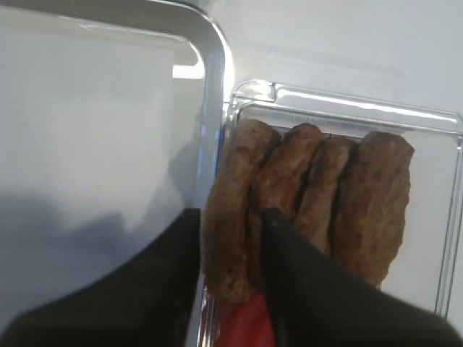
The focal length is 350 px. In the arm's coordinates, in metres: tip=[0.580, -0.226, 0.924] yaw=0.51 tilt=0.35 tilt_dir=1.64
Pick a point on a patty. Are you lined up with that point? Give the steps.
Patty: pixel (253, 140)
Going straight down, the gripper lands at: (224, 221)
Gap right in the picture ≈ 0.014 m
Gap up in the picture ≈ 0.033 m
Picture right, in the arm's axes = (cos(yaw), sin(yaw)) = (cos(0.51), sin(0.51)) = (0.873, 0.488)
Picture up, in the arm's axes = (-sin(yaw), cos(yaw)) = (-0.488, 0.873)
Move = gap right × picture right + gap up × picture up = 0.014 × (0.873, 0.488) + 0.033 × (-0.488, 0.873) = (-0.004, 0.036) m
Goal = tip + move = (0.580, -0.226) + (-0.004, 0.036) = (0.576, -0.190) m
Length of the move = √((-0.004)² + 0.036²) = 0.036 m
Lined up (within 0.02 m)? 0.036 ≥ 0.02, so no
